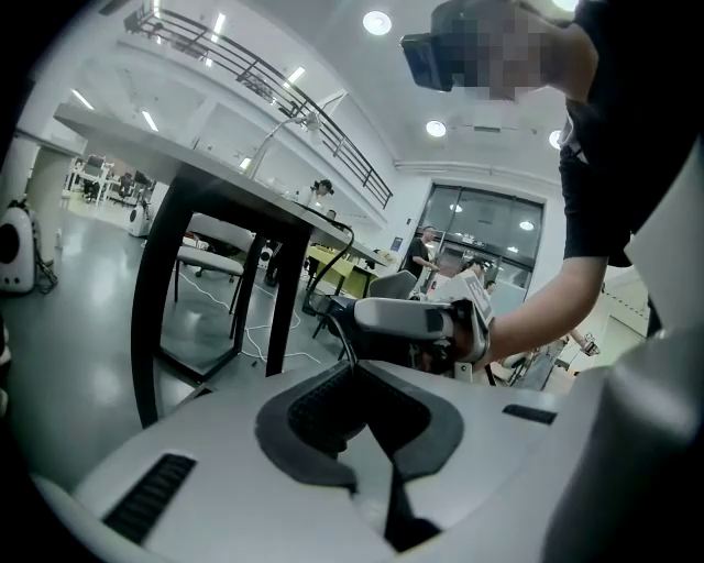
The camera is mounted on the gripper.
Measured point to point, the surface at 431,168 and the surface at 450,174 are 0.61 meters apart.
Comparing how far the surface at 448,150 and the surface at 257,238 are from the camera, the farther is the surface at 448,150.
The camera is separated from the surface at 431,168 by 4.37 meters.
The real-world distance between the surface at 392,233 and the surface at 257,238 is approximately 4.94 meters.
Ranking the surface at 450,174 and the surface at 339,151 by depth, the farther comes out as the surface at 450,174.
The range from the camera to the surface at 396,188 is 5.29 meters.
The depth of the surface at 392,233 is 5.11 meters.
